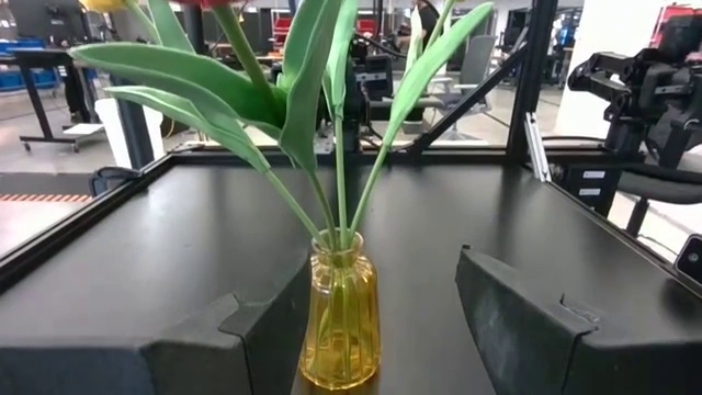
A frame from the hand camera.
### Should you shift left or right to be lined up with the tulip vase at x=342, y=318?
Left.

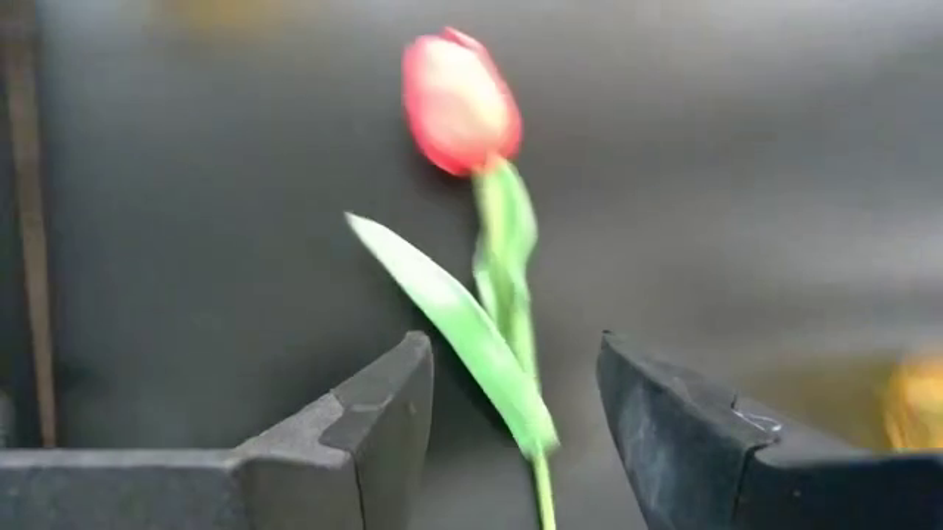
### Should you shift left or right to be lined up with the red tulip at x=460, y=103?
Left.

